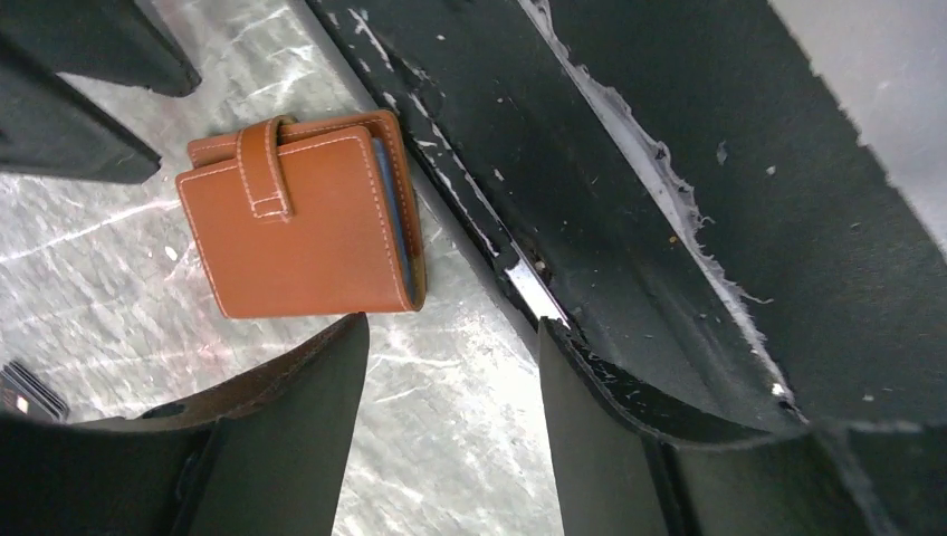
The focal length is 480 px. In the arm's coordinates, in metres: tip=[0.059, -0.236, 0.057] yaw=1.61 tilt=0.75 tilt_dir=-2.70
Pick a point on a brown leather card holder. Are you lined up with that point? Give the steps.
Brown leather card holder: at (297, 194)
Where the gripper would land if lowered straight down: (498, 291)
Offset right in the picture ≈ -0.077 m
Offset up in the picture ≈ 0.038 m
Picture right, in the arm's axes = (cos(yaw), sin(yaw)) = (cos(1.61), sin(1.61)) = (-0.039, 0.999)
Picture up, in the arm's axes = (-sin(yaw), cos(yaw)) = (-0.999, -0.039)
Move = offset right × picture right + offset up × picture up = -0.077 × (-0.039, 0.999) + 0.038 × (-0.999, -0.039) = (-0.035, -0.078) m
Target = tip + move = (0.059, -0.236) + (-0.035, -0.078) = (0.024, -0.314) m
Length of the move = √((-0.035)² + (-0.078)²) = 0.085 m
Lined up (within 0.02 m)? 0.085 ≥ 0.02, so no
